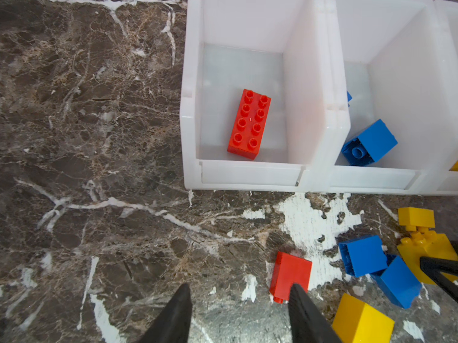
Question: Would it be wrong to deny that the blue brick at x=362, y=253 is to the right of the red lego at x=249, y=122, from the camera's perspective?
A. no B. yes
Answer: B. yes

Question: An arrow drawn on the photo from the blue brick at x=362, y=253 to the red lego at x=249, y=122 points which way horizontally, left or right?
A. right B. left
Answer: B. left

